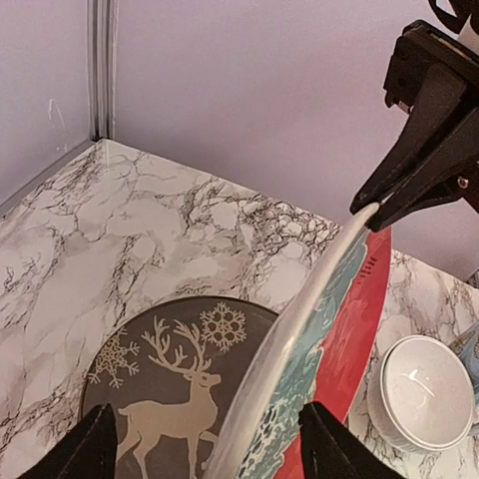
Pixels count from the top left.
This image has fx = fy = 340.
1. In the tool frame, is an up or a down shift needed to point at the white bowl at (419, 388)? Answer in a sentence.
For pointing at the white bowl at (419, 388), the required vertical shift in the gripper frame is down.
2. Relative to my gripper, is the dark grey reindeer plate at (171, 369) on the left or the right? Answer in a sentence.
Measured against the claw, the dark grey reindeer plate at (171, 369) lies left.
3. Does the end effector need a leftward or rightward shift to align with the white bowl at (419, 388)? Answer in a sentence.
Relative to the end effector, the white bowl at (419, 388) falls on the right.
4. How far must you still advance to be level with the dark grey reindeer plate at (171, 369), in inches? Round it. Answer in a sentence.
The forward distance from the fingertips along the gripper's pointing direction to the dark grey reindeer plate at (171, 369) is 5 in.
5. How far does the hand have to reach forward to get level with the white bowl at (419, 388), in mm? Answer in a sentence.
The remaining forward travel before the fingers are even with the white bowl at (419, 388) is 130 mm.
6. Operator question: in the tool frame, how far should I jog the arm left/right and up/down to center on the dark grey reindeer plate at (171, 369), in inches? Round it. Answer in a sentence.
The sideways and vertical offset from the gripper's axis to the dark grey reindeer plate at (171, 369) is 1 in to the left and 4 in down.
